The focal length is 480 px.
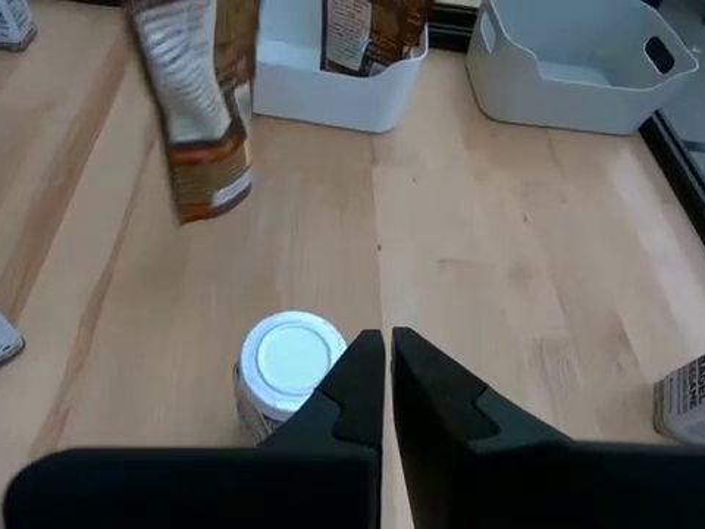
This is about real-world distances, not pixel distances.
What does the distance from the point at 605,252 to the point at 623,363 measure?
0.347ft

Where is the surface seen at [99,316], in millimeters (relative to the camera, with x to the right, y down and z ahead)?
(-163, 34, 299)

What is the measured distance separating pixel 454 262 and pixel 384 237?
5.8cm

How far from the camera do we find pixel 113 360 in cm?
28.4

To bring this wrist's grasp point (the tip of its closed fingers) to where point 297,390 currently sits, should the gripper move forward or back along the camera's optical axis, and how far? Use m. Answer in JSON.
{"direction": "forward", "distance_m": 0.075}

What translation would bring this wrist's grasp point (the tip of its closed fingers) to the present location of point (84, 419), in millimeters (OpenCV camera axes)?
(-159, 69, 153)

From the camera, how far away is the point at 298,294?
13.17 inches

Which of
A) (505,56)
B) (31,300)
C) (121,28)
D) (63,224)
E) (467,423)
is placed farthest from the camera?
(121,28)

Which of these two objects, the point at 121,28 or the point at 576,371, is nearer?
the point at 576,371

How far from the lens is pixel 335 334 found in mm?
201

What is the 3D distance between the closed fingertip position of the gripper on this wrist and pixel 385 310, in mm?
230

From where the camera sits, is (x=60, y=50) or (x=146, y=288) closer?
(x=146, y=288)

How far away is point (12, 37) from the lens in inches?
16.69

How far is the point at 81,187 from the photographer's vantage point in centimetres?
35.7

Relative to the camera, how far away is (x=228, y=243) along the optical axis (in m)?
0.350

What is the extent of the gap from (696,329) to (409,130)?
29.3cm

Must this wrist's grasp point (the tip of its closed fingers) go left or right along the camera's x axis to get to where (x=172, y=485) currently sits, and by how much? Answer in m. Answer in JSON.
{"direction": "left", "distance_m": 0.021}

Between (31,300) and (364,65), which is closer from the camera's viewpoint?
(31,300)

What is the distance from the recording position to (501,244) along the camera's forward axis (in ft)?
1.293

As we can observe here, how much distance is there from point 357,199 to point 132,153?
189mm

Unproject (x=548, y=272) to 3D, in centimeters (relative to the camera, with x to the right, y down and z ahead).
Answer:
(15.7, 0.7, 38.5)

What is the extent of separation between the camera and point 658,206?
17.93 inches

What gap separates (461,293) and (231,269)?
170mm

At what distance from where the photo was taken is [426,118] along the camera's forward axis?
0.479 metres

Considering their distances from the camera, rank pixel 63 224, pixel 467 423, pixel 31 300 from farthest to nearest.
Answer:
pixel 63 224 → pixel 31 300 → pixel 467 423

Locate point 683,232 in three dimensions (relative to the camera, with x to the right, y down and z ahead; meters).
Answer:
(0.301, -0.029, 0.438)

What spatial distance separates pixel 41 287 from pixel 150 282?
68 mm
